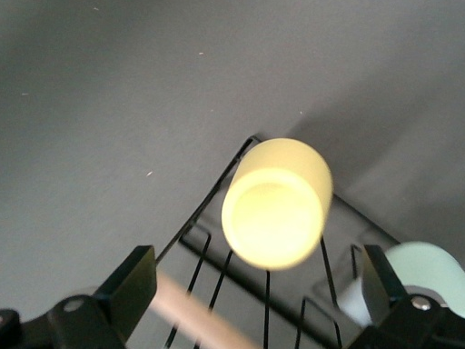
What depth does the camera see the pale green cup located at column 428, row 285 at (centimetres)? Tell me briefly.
Somewhere near 22.8cm.
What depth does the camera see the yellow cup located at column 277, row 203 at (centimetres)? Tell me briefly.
Somewhere near 19.0cm.
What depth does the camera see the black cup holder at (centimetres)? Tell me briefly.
Somewhere near 36.0cm.
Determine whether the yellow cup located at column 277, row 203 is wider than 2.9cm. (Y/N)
Y
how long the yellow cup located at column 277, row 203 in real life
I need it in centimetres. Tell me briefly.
Best guess, 8.3cm.
